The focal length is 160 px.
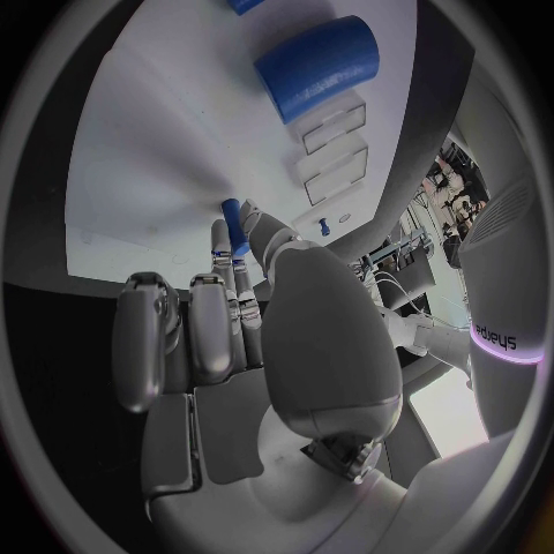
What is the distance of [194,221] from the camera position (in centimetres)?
14.5

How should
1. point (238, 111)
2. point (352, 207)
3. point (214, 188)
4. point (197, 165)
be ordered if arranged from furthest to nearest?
point (352, 207) → point (214, 188) → point (197, 165) → point (238, 111)

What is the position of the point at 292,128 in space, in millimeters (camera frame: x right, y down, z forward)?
(16, -92, 99)

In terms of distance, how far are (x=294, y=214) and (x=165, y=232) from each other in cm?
15.8

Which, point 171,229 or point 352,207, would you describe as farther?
point 352,207

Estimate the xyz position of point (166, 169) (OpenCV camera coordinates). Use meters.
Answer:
(-0.078, -0.063, 0.088)

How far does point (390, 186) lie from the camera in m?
0.22

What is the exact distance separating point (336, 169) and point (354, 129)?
0.115 feet

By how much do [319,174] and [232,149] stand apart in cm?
7.7

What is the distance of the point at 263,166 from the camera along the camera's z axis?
0.12m

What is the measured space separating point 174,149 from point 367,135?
172 millimetres

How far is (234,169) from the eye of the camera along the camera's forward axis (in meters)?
0.12

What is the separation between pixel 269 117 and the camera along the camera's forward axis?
0.09 m

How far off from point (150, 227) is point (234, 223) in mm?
87

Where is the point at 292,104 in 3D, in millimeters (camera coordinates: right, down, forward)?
(10, -67, 57)

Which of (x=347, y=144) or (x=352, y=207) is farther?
(x=352, y=207)

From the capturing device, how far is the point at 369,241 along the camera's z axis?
0.48 meters

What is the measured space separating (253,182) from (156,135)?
88mm

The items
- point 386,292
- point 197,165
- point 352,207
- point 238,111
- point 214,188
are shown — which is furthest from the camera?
point 386,292

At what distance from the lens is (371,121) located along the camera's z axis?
0.332 ft

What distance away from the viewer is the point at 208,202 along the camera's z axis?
134mm

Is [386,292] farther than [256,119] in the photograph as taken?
Yes

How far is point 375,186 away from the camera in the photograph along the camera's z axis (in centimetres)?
19.6
